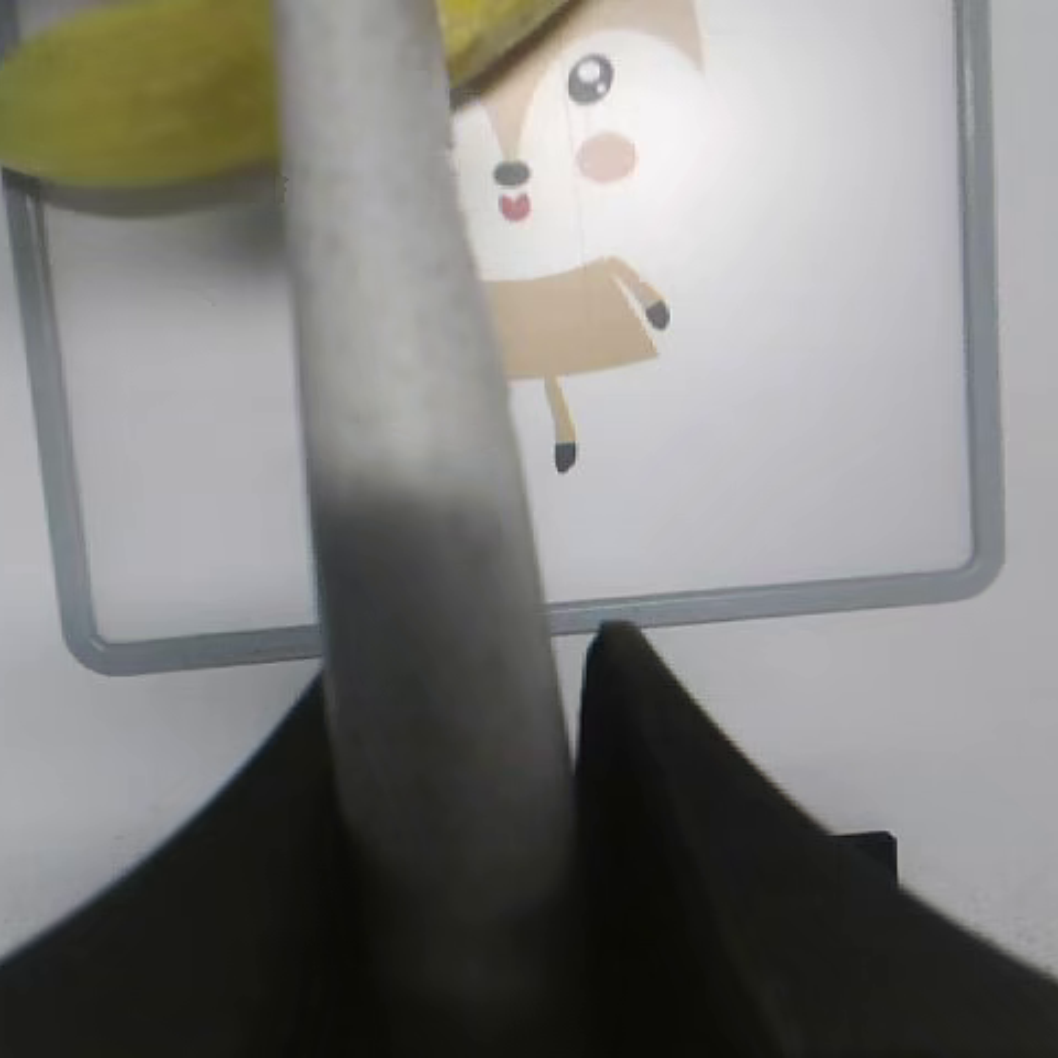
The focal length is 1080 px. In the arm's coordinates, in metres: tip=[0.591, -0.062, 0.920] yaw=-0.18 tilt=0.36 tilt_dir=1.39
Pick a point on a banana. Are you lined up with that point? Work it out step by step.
Banana: at (142, 93)
Going straight down, the gripper lands at: (491, 715)
Error right in the image ≈ -0.066 m
Error up in the image ≈ 0.097 m
Image right, in the arm's axes = (cos(yaw), sin(yaw)) = (cos(-0.18), sin(-0.18)) = (0.984, -0.179)
Image up, in the arm's axes = (-sin(yaw), cos(yaw)) = (0.179, 0.984)
Move = error right · image right + error up · image up = -0.066 · (0.984, -0.179) + 0.097 · (0.179, 0.984) = (-0.048, 0.107) m
Target = tip + move = (0.591, -0.062) + (-0.048, 0.107) = (0.543, 0.045) m
Distance to move = √((-0.048)² + 0.107²) = 0.117 m
Lined up (within 0.02 m)? 0.117 ≥ 0.02, so no
